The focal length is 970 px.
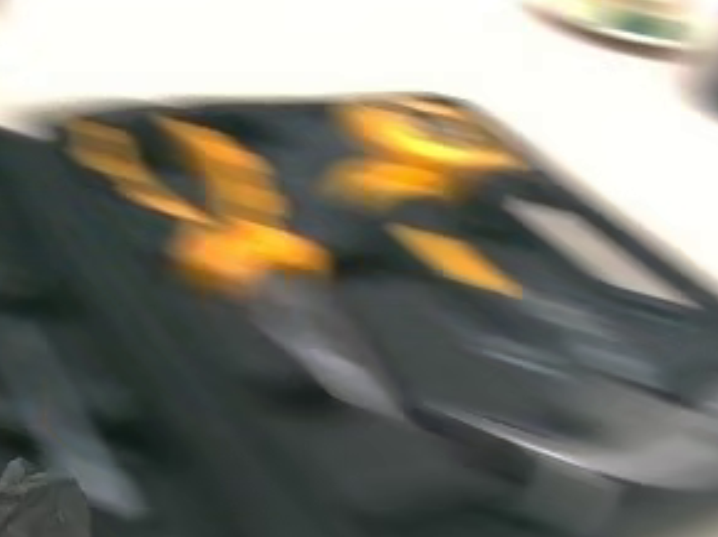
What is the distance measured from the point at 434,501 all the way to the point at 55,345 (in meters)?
0.102

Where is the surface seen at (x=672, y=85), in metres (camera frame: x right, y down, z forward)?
(0.188, -0.109, 0.606)

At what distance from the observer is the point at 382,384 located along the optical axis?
246 millimetres

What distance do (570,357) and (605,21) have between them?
430mm

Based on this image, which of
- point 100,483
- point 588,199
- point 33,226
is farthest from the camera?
point 588,199

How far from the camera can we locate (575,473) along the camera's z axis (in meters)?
0.229

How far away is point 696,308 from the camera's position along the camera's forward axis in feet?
1.019

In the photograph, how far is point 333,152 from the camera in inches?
14.13

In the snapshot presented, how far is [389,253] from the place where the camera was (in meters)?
0.306

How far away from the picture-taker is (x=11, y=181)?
299 millimetres

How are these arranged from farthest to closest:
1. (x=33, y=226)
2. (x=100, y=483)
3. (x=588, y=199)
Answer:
(x=588, y=199) > (x=33, y=226) > (x=100, y=483)

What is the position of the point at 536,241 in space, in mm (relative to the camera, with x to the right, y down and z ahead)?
(59, -8, 330)

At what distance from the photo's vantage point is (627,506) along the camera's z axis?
0.743 feet

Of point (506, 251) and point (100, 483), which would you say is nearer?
point (100, 483)

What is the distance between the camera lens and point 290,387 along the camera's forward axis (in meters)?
0.243

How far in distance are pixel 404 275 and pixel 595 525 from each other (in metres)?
0.102

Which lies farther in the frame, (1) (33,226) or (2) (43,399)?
(1) (33,226)

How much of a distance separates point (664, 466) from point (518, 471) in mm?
36

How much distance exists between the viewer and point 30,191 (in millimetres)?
297

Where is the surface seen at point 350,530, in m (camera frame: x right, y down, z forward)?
(-0.002, 0.055, 0.200)

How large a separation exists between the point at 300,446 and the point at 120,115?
170 millimetres

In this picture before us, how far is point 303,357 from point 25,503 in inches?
6.82
